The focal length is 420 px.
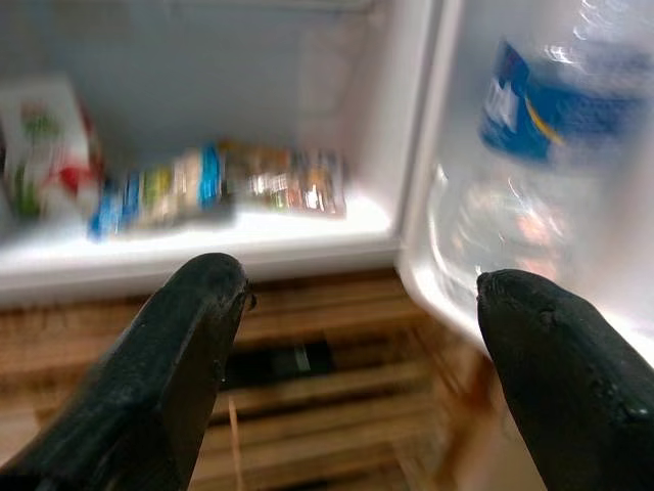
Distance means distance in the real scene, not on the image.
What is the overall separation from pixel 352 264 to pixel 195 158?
6.78 inches

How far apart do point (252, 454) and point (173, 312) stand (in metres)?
0.41

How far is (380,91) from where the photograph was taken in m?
0.42

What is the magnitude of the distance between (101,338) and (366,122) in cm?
32.2

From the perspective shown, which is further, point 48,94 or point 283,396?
point 283,396

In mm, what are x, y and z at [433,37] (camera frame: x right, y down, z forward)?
(79, -152, 308)

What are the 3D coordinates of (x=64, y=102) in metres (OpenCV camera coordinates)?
(-0.212, -0.111, 0.330)

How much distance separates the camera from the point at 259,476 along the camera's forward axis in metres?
0.41

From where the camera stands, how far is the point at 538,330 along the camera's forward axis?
75 mm

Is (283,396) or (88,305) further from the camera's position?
(283,396)

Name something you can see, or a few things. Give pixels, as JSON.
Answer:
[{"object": "bottle", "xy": [558, 113]}]

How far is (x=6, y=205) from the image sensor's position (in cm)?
33.2

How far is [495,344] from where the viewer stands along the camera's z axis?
0.09 m

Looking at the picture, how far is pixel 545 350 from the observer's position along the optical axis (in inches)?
2.86

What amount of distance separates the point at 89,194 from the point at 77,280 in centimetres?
7.8

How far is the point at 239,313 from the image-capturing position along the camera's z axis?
0.10 meters

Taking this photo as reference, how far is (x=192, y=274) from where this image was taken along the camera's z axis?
0.08 metres
